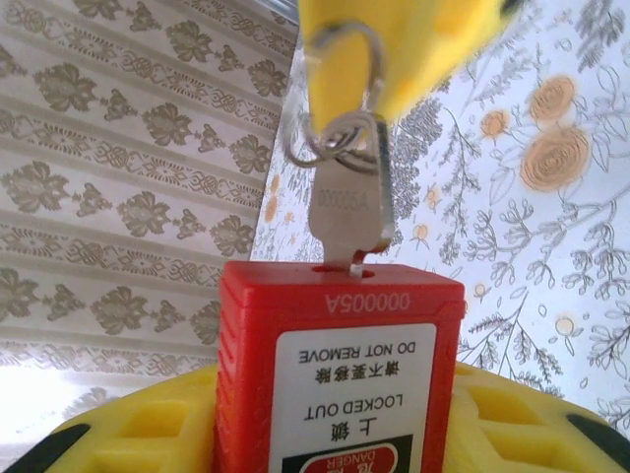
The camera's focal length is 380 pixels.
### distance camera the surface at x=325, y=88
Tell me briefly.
7.5 cm from the camera.

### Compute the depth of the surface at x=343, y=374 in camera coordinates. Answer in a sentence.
I'd estimate 5.7 cm.

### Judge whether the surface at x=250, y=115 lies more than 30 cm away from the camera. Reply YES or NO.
YES

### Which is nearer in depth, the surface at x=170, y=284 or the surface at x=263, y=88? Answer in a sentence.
It's the surface at x=170, y=284.

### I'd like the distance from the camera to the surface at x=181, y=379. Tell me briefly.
About 8.1 cm from the camera.

